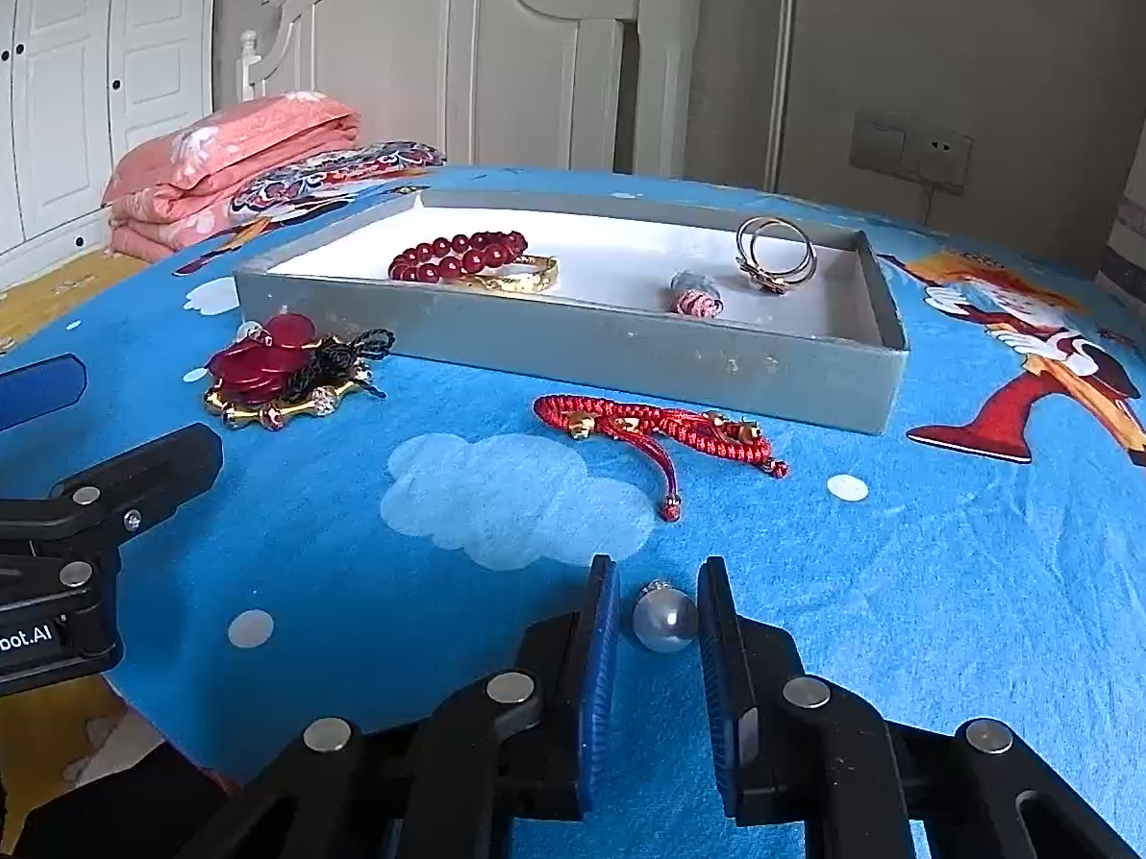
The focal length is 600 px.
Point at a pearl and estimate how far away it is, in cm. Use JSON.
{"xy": [663, 621], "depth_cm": 11.9}
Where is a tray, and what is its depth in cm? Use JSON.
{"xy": [615, 342], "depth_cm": 19.8}
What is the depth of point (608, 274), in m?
0.30
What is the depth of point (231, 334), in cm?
24.1
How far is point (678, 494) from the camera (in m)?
0.17
